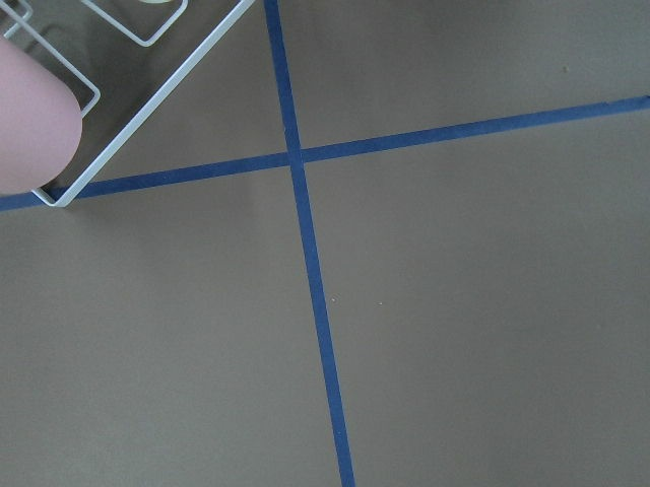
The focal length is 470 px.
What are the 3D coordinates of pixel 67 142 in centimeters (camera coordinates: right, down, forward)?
(-15.0, -6.0, 27.4)

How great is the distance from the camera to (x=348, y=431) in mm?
359

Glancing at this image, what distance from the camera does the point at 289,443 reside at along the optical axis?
14.12 inches

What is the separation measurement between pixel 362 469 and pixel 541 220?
0.232 meters

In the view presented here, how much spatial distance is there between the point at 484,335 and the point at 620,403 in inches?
4.66

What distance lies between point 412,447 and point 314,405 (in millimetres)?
82

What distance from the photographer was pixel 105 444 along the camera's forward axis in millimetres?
356

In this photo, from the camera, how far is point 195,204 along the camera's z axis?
34.9cm

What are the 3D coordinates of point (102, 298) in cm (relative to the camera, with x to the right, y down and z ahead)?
(-16.6, 3.9, 35.1)

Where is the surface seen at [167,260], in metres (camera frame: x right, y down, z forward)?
(-0.118, 0.010, 0.351)

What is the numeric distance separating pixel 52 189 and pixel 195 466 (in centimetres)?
23.3

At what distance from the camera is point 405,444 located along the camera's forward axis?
0.360m

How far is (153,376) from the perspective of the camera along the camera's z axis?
1.163ft

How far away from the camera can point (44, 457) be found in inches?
13.99

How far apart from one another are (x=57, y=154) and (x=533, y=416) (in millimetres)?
374

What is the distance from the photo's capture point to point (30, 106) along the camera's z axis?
0.811 ft

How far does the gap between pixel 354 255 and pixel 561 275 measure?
15.6 cm

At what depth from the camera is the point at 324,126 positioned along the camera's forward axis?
0.348 m
